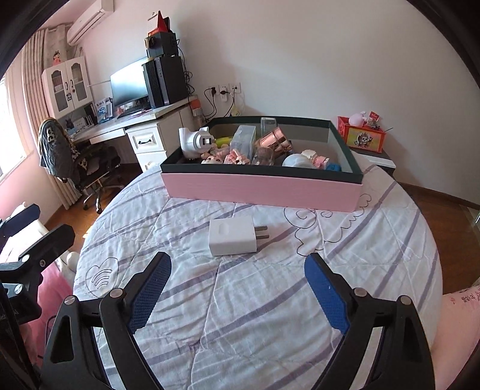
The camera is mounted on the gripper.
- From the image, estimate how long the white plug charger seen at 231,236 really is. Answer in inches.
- close to 2.6 in
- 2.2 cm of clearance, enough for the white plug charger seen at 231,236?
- no
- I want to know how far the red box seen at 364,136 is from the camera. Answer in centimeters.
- About 93.9 cm.
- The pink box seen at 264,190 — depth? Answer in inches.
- The depth is 9.1 in.
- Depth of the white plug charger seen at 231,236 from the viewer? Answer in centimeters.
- Close to 18.7 cm.
